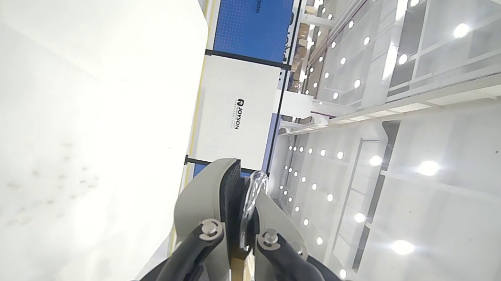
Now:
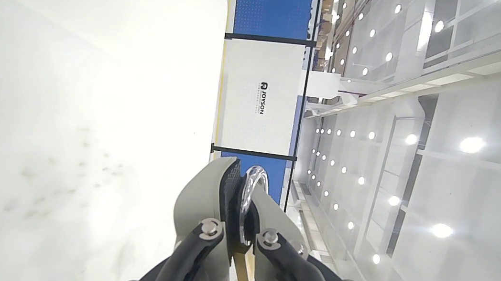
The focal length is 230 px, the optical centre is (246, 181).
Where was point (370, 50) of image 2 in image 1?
[340, 76]
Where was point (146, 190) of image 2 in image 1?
[120, 202]
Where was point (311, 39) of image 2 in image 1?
[286, 62]
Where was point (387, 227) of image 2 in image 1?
[353, 243]
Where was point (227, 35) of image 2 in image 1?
[207, 51]
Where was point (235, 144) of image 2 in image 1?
[210, 157]
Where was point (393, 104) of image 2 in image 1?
[360, 127]
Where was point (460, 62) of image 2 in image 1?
[420, 93]
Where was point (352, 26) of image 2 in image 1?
[325, 53]
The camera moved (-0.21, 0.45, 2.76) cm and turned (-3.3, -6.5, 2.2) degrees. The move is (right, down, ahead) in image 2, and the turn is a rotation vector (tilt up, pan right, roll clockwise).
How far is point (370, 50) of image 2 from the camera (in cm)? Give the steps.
In image 1: (340, 76)
Lens distortion: small
Without the rotation = (340, 76) rotated by (3.3, 6.5, -2.2) degrees = (371, 49)
Parallax in x = 371 - 370 = 1 px, too small to triangulate
Estimated depth ≈ 591.5 cm
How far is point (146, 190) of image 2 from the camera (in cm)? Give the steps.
In image 1: (120, 202)
Lens distortion: small
Without the rotation = (120, 202) rotated by (3.3, 6.5, -2.2) degrees = (153, 192)
Parallax in x = 153 - 146 = 7 px, too small to triangulate
Estimated depth ≈ 32.0 cm
